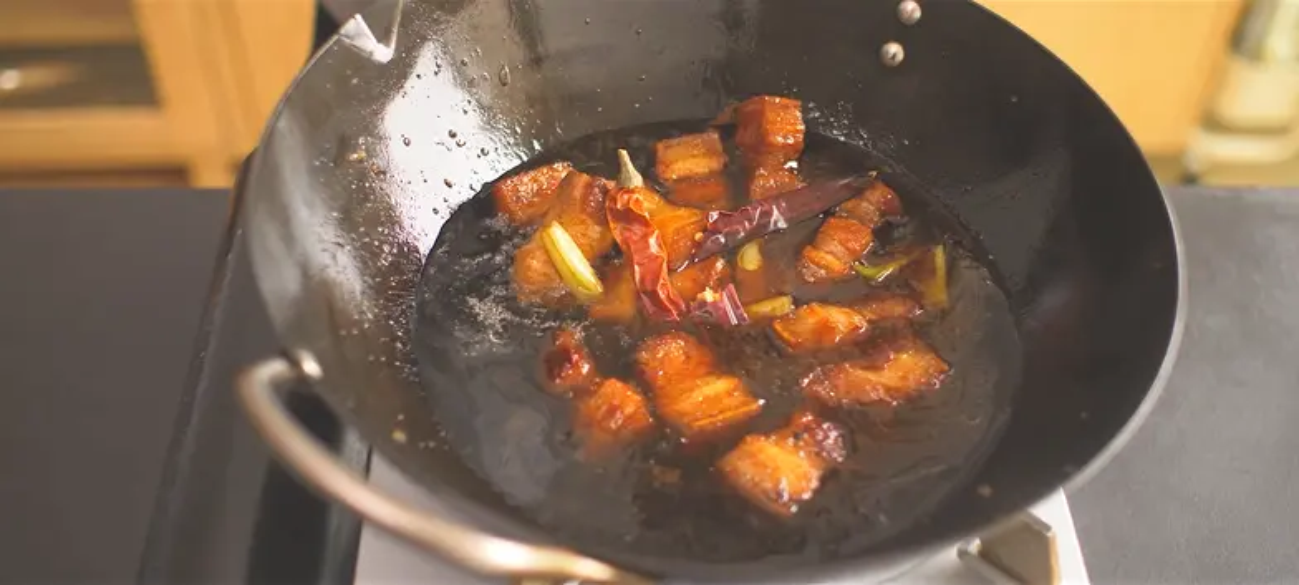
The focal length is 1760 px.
Prompt: Checking: how far is the dried red chili pepper at pixel [774, 214] from the braised pork belly cube at pixel [878, 377]?
Response: 87 millimetres

Prompt: How wide is the dried red chili pepper at pixel [774, 214] where the fingers would close on it?
Response: 12 millimetres

Prompt: Range to the braised pork belly cube at pixel [878, 377]?
Response: 568 millimetres

Prompt: What is the distance between the camera and the dried red chili pepper at pixel [774, 214]?
Response: 628 millimetres

